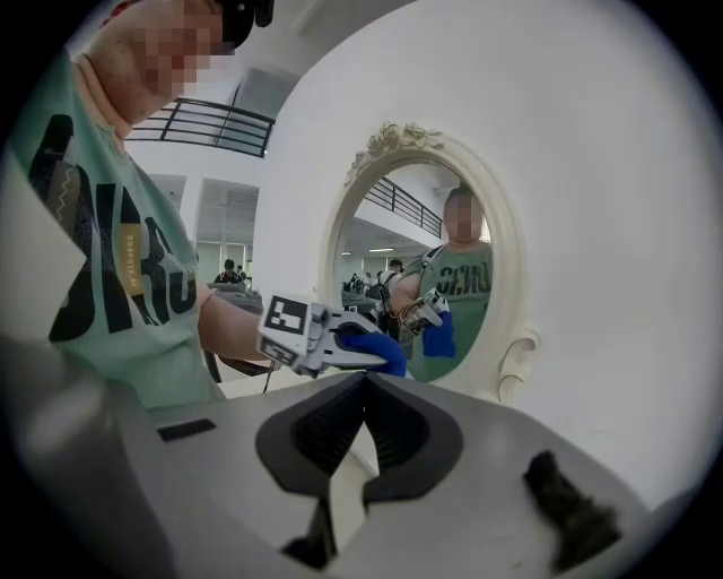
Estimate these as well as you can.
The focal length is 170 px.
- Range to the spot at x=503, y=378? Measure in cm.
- It's roughly 19.9 cm from the lens.
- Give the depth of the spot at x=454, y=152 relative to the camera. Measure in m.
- Close to 0.237 m.
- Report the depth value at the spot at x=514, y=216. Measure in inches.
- About 7.3 in.
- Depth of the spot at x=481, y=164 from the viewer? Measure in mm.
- Maybe 209 mm.
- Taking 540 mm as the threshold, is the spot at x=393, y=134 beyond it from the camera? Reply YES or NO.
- NO.
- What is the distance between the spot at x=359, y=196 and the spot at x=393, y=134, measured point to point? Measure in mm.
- ~203 mm
